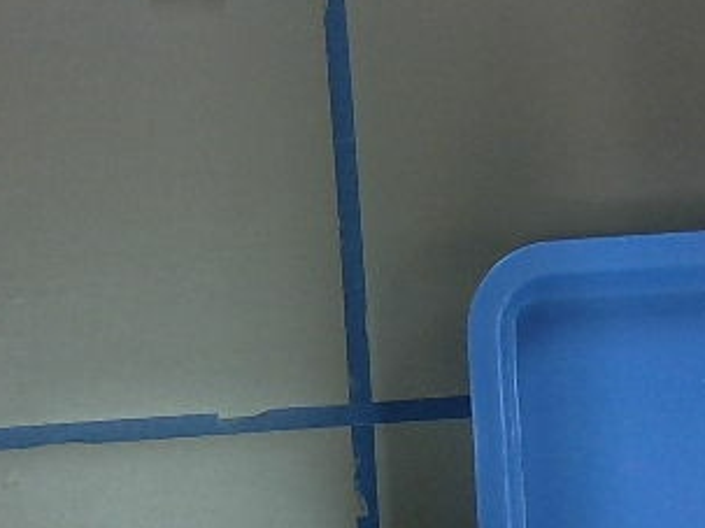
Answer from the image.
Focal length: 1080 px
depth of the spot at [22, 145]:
47.9 cm
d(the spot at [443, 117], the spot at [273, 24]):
8.5 cm
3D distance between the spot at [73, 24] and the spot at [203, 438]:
18.9 cm
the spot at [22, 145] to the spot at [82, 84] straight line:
3.7 cm
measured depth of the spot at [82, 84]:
48.2 cm
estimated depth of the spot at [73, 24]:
48.3 cm
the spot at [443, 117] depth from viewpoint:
48.7 cm
